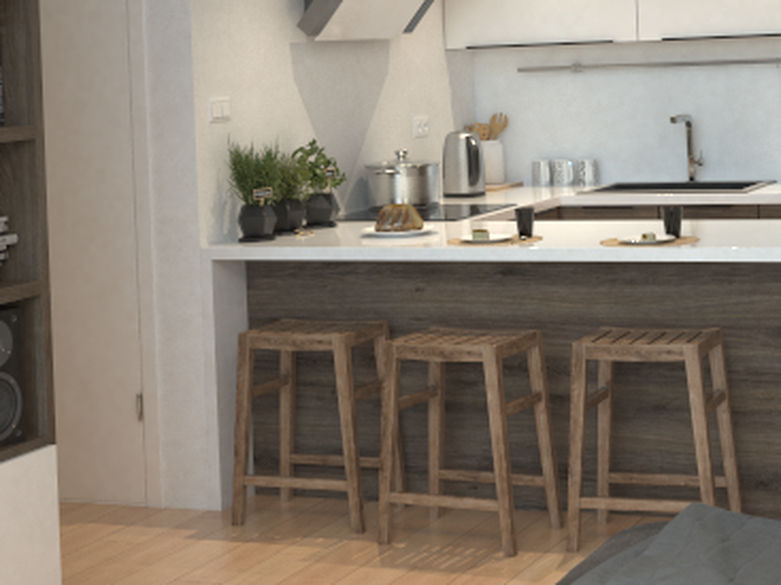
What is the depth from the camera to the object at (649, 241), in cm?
573.3
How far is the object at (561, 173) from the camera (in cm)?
812.8
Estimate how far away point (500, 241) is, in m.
5.95
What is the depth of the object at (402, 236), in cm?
626.8
